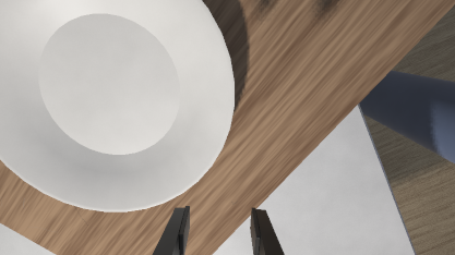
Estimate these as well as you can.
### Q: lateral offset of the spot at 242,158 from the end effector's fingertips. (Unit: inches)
That's 0.6 inches right.

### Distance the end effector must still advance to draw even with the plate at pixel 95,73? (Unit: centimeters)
Roughly 9.0 centimeters ahead of the tips.

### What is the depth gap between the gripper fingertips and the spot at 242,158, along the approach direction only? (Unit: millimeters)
The spot at 242,158: 93 millimeters.

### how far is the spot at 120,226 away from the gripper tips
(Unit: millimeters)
Around 148 millimeters to the spot at 120,226.

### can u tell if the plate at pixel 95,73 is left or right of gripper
left

